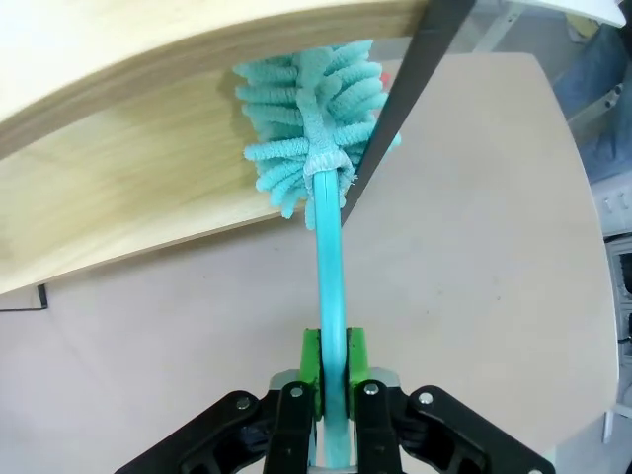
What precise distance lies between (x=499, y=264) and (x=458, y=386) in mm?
149

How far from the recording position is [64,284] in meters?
0.419

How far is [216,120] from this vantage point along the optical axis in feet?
0.830

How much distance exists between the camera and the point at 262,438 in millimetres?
97

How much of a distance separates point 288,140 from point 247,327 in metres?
0.296

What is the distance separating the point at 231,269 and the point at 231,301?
0.121ft

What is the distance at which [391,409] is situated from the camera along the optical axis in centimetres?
9.5

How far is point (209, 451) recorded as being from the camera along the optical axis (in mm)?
85

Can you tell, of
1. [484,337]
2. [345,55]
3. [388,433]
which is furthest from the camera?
[484,337]

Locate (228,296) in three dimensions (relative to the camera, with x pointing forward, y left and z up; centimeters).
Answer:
(40.0, 8.7, -5.6)

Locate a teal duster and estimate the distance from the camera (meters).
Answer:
(310,127), 0.130 meters

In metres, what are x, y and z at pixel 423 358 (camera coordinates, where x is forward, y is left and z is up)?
(0.374, -0.131, -0.125)

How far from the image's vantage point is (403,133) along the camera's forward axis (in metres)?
0.407

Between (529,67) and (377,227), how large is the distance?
34.1 cm

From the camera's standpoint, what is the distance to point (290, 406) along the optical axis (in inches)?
3.85

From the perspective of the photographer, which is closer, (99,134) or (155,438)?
(99,134)

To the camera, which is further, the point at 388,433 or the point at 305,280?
the point at 305,280

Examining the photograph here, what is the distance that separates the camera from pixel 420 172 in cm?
39.9
